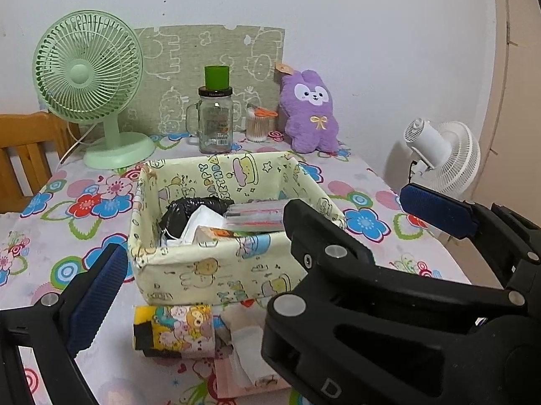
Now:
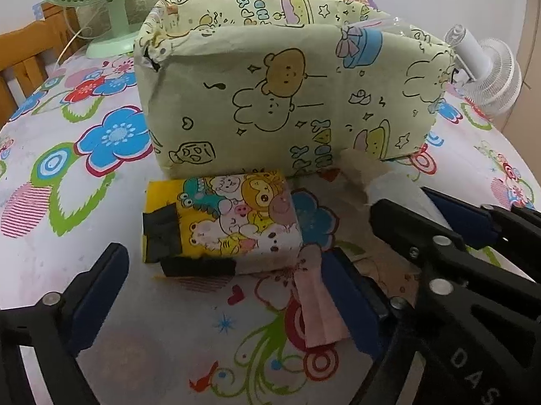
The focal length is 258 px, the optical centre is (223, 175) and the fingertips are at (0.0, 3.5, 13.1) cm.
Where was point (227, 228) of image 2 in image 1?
[177, 336]
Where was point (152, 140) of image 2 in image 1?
[138, 287]
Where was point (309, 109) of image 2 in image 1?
[224, 278]
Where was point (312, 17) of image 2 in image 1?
[257, 173]
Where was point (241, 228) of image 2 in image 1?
[184, 336]
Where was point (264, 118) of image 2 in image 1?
[198, 283]
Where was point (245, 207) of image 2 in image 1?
[187, 326]
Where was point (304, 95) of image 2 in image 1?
[220, 273]
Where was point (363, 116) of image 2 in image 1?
[264, 275]
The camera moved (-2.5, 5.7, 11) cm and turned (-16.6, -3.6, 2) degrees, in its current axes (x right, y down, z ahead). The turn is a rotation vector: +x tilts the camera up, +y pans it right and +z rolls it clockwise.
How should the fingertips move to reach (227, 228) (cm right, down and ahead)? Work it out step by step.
Same point in image 1: (177, 336)
Lens distortion: too large to triangulate
Depth ≈ 11.6 cm
Right of the camera = (x − centre x) × depth ÷ focal length = (227 − 223) × 11.6 ÷ 258 = 0.2 cm
Down from the camera = (y − centre y) × depth ÷ focal length = (228 − 175) × 11.6 ÷ 258 = 2.4 cm
Offset = (right, down, depth) − fingertips = (0.2, 2.4, 11.6) − (0.0, 3.5, 13.1) = (0.2, -1.1, -1.5) cm
Between the fingers? maybe
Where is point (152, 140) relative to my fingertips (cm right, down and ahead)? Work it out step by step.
Same point in image 1: (138, 287)
Lens distortion: too large to triangulate
Depth ≈ 12.5 cm
Right of the camera = (x − centre x) × depth ÷ focal length = (152 − 223) × 12.5 ÷ 258 = -3.4 cm
Down from the camera = (y − centre y) × depth ÷ focal length = (140 − 175) × 12.5 ÷ 258 = -1.7 cm
Offset = (right, down, depth) − fingertips = (-3.4, -1.7, 12.5) − (0.0, 3.5, 13.1) = (-3.4, -5.2, -0.6) cm
Between the fingers? no
